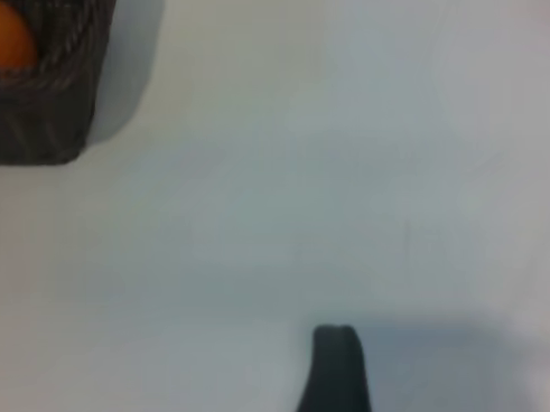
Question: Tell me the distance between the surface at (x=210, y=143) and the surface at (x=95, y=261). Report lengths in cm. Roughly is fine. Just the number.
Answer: 12

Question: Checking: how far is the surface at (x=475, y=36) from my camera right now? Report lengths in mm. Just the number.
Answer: 496

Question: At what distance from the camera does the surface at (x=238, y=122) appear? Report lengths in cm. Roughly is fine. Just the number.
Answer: 43

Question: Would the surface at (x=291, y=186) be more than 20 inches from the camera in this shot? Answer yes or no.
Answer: No

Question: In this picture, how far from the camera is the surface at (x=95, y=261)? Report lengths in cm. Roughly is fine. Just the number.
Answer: 38

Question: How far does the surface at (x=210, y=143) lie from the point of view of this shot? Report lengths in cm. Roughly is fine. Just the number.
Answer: 42

